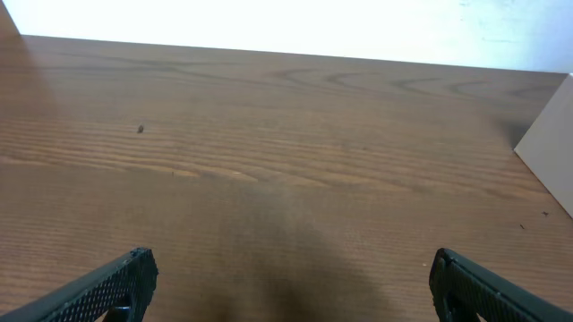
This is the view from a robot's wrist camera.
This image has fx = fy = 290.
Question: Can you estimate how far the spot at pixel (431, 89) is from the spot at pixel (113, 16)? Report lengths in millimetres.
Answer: About 566 mm.

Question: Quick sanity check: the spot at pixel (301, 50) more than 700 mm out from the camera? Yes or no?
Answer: No.

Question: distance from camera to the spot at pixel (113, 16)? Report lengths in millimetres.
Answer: Depth: 513 mm.

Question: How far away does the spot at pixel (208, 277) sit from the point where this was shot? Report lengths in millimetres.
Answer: Looks like 219 mm.

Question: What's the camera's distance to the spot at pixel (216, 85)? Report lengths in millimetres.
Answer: I'd estimate 443 mm.

